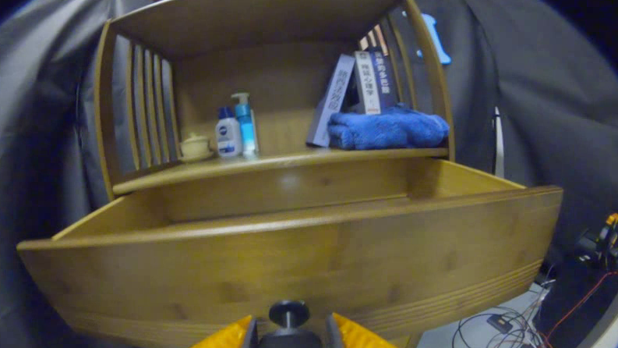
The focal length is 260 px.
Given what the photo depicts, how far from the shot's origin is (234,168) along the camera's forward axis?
343 mm

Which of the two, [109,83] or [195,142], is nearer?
[109,83]

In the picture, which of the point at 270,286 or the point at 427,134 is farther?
the point at 427,134

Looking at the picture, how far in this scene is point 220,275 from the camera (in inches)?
4.97

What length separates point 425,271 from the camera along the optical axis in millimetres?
140

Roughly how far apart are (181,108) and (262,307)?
68.7 centimetres

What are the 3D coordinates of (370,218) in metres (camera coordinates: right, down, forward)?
(0.033, 0.026, 0.129)

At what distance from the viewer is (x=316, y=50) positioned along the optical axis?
67.7 cm

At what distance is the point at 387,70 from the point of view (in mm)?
517

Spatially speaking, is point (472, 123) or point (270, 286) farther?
point (472, 123)

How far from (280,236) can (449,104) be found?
382 mm

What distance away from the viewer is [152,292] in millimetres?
124

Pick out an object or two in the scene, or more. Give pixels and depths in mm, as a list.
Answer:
- folded blue towel [387, 129]: 353 mm
- table [272, 164]: 346 mm
- blue pump bottle [245, 123]: 608 mm
- drawer [451, 178]: 321 mm
- small cream lidded pot [195, 147]: 570 mm

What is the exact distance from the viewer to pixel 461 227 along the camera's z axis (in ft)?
0.452

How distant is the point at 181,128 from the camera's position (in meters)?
0.652

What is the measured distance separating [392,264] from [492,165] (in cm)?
114.8

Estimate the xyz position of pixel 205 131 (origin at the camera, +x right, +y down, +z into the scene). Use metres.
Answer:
(-0.282, -0.147, 0.666)

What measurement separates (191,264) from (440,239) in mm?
149
